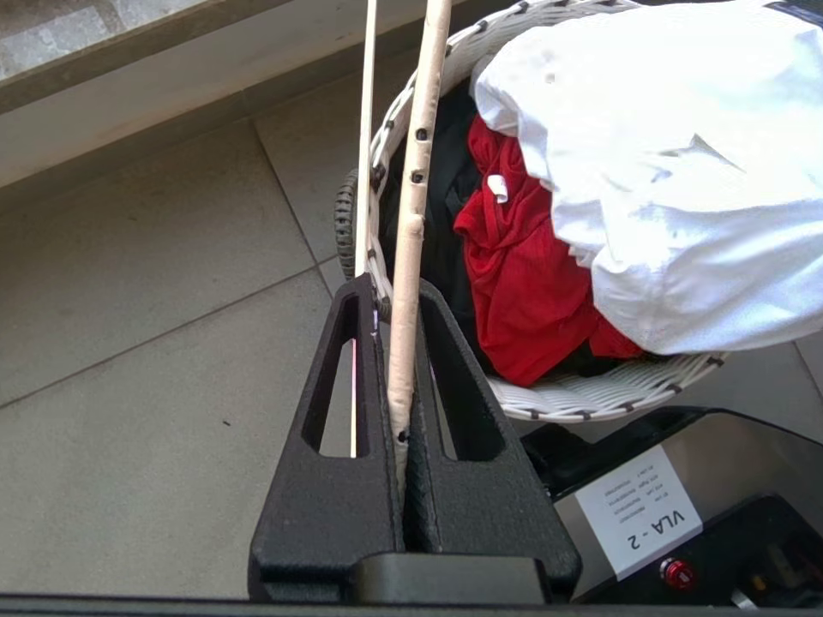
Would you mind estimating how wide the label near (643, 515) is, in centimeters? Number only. 9.8
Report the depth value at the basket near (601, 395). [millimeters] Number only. 490
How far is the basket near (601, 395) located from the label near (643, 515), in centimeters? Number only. 14.6
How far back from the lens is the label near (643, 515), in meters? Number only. 0.536
